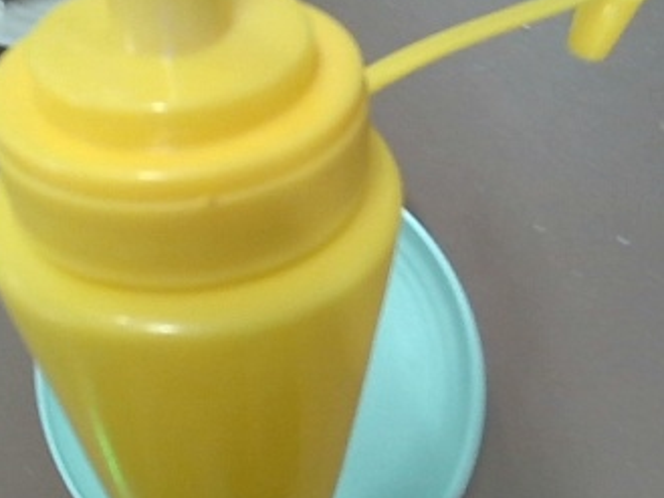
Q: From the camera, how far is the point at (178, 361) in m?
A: 0.068 m
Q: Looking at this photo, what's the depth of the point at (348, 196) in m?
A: 0.067 m
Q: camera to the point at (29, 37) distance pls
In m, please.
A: 0.069 m
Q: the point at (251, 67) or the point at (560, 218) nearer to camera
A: the point at (251, 67)
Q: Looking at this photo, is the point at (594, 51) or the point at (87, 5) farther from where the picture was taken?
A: the point at (594, 51)
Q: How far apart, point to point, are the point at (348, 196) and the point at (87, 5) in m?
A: 0.028 m
